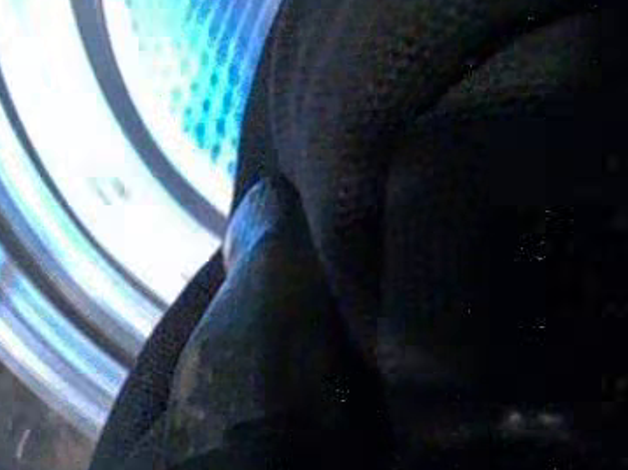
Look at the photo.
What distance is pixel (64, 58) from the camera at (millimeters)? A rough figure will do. 404 mm
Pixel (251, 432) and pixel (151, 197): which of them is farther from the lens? pixel (151, 197)
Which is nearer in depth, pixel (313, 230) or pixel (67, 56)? pixel (313, 230)
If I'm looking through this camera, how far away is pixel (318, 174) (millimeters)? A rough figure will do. 67 mm
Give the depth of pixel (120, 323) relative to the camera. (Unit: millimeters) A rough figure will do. 410 mm
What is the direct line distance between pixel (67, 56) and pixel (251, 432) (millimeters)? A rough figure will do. 391 mm
